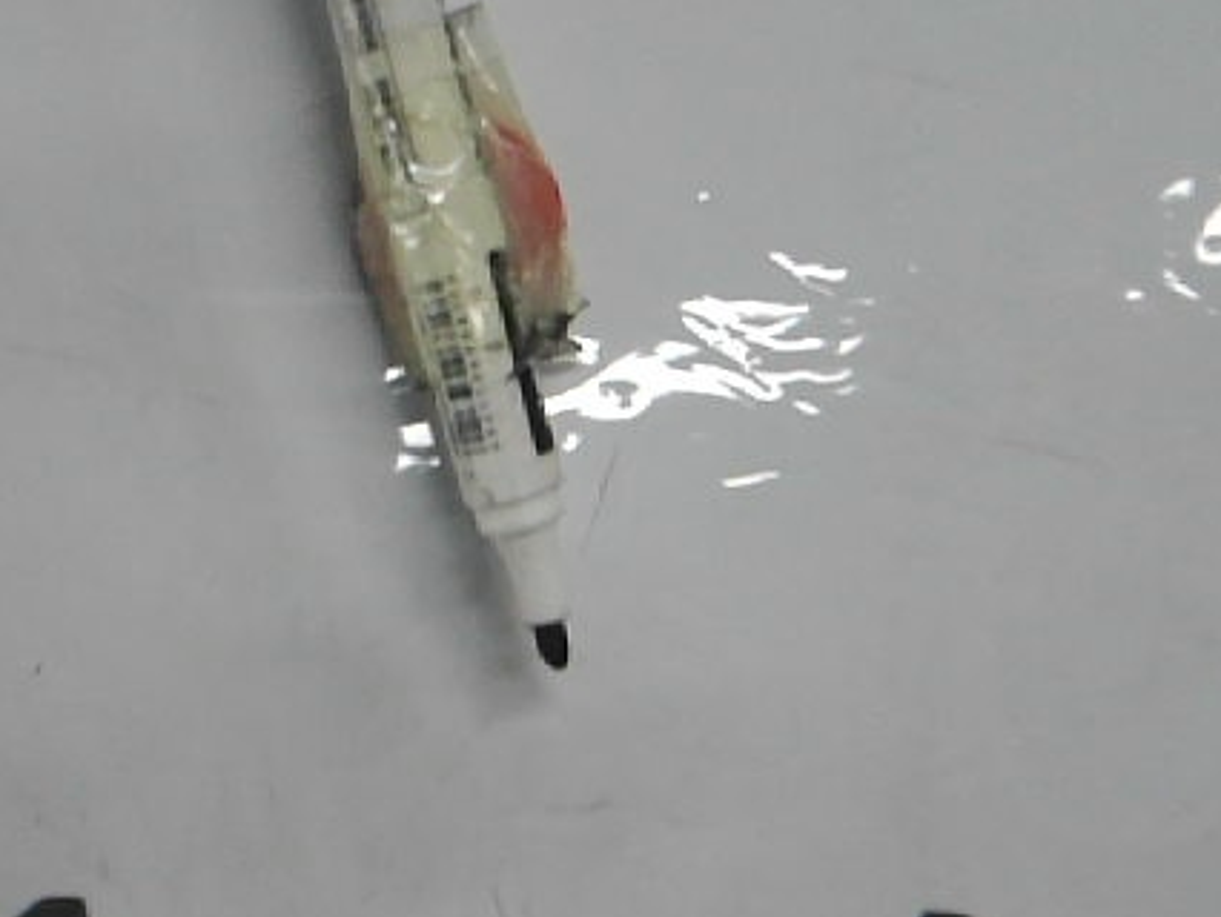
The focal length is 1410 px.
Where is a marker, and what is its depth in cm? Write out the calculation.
Location: (462, 230)
Opposite edges: (389, 331), (578, 297)
Size in pixels = √((578 − 389)² + (331 − 297)²) = 192 px
Actual size ≈ 2.8 cm
Depth = focal length × actual size / size in pixels = 1410 × 2.8 / 192 = 20.6 cm
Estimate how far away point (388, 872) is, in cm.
22.7
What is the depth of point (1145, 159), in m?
0.222
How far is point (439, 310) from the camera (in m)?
0.189
